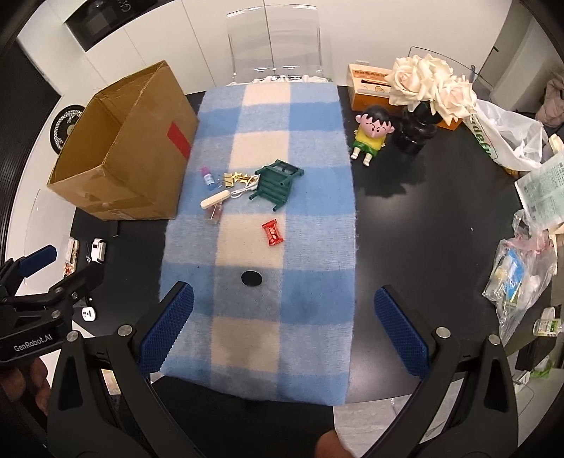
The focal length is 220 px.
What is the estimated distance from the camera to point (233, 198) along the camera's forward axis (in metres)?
0.440

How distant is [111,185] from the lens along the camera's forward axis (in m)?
0.270

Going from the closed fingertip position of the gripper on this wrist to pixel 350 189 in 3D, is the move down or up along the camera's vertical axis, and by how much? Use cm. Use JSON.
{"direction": "up", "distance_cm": 10.4}

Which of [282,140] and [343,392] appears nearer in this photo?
[343,392]

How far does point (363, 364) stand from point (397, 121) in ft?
1.854

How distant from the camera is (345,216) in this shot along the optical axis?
1.340 ft

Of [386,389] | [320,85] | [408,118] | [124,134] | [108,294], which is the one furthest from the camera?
[320,85]

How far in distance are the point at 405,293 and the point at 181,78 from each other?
66.09 inches

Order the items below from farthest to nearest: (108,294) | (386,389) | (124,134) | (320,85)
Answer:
(320,85)
(108,294)
(386,389)
(124,134)

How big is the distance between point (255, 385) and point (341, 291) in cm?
24.8

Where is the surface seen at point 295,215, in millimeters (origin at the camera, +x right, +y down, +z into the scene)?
(24, -14, 418)

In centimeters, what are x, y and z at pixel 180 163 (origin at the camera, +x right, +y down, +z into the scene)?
(-23.2, -13.4, 44.2)

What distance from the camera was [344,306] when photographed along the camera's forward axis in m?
0.362

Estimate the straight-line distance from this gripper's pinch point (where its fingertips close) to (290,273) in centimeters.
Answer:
26.6

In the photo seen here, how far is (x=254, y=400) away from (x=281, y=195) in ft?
1.372

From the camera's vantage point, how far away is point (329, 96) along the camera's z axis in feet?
1.648

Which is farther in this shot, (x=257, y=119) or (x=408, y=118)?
(x=257, y=119)

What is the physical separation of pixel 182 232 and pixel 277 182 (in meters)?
0.227

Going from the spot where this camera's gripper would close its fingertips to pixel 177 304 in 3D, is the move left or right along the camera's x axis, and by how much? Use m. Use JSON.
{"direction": "left", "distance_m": 0.052}

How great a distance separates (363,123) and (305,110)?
0.167 m

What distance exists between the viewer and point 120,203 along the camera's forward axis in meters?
0.339

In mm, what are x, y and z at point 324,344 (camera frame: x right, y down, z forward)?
(75, 220, 346)

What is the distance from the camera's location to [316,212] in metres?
0.417

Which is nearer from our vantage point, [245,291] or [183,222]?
[245,291]

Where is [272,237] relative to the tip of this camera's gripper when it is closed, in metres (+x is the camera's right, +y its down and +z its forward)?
(-0.020, -0.010, 0.270)

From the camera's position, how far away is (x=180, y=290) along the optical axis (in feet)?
0.315

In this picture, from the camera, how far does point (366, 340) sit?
0.340 meters
